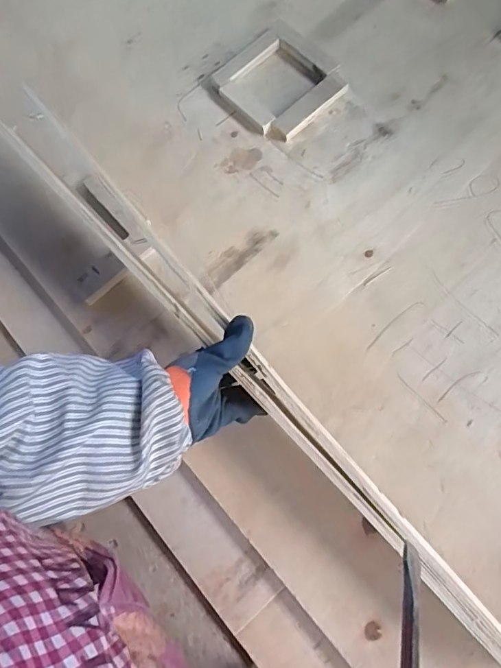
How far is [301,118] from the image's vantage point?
25.21 inches

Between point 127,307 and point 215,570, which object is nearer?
point 215,570

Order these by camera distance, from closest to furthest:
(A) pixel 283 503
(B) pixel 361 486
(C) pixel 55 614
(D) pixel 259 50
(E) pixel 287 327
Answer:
(C) pixel 55 614, (B) pixel 361 486, (A) pixel 283 503, (E) pixel 287 327, (D) pixel 259 50

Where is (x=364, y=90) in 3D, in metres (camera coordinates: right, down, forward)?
(0.151, -0.324, 0.647)

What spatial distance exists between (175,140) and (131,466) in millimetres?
472

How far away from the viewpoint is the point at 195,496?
0.524 metres

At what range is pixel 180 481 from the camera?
527mm

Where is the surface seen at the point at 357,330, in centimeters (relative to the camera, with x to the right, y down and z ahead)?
(12.2, -0.4, 55.4)

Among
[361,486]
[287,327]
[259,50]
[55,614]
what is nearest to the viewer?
[55,614]

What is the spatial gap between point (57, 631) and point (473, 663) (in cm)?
42.6

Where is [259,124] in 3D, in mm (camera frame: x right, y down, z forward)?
(11, -278, 644)

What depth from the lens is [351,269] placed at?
1.885 ft

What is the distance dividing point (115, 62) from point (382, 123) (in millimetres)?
406

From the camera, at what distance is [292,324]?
56.7cm

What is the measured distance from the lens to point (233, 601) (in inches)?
19.27

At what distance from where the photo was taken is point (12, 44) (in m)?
0.733

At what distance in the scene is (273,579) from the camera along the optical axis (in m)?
0.496

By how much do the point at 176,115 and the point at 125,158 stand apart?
0.092 m

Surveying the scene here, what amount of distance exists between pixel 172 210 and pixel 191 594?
1.468 feet

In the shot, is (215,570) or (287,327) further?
(287,327)

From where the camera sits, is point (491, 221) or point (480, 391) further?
point (491, 221)

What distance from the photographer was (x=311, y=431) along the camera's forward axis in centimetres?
44.8

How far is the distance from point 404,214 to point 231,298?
0.235 metres
